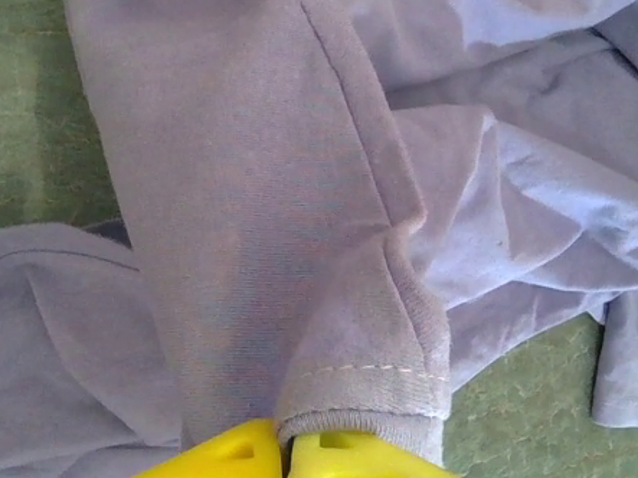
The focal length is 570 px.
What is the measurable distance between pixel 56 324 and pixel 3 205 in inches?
1.73

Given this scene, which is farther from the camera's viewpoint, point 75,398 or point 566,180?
point 566,180

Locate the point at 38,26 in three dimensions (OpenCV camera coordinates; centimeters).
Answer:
(-9.5, -7.2, 18.5)

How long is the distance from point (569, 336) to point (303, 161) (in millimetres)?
280

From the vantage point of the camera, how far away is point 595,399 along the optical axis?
13.99 inches

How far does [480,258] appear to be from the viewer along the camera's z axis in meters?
0.260

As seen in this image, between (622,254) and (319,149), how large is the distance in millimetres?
248

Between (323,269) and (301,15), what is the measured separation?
0.056m

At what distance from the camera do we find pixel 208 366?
0.386 feet

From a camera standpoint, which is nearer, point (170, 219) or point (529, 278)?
point (170, 219)

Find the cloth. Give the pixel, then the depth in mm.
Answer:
(267, 176), 120 mm

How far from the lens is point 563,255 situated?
1.000 feet

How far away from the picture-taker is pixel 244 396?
4.55 inches

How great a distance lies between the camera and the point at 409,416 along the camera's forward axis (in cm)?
8.4

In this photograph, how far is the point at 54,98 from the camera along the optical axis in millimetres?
189

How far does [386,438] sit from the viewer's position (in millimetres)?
82

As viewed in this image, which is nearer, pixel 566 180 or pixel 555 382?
pixel 566 180

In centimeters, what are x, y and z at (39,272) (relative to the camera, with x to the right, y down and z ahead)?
(-9.2, 1.1, 18.2)
